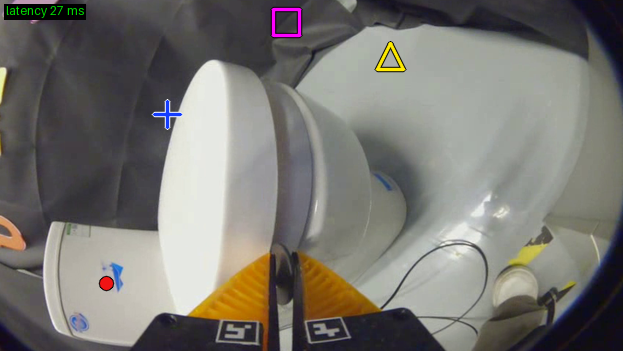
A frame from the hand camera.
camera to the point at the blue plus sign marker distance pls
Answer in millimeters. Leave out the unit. 759
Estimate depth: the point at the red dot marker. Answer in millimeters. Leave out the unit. 276
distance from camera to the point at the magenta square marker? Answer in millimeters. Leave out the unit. 716
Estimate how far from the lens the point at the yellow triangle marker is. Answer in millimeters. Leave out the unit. 581
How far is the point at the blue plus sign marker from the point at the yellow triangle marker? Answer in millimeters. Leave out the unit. 820
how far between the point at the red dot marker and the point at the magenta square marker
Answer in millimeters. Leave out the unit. 1076
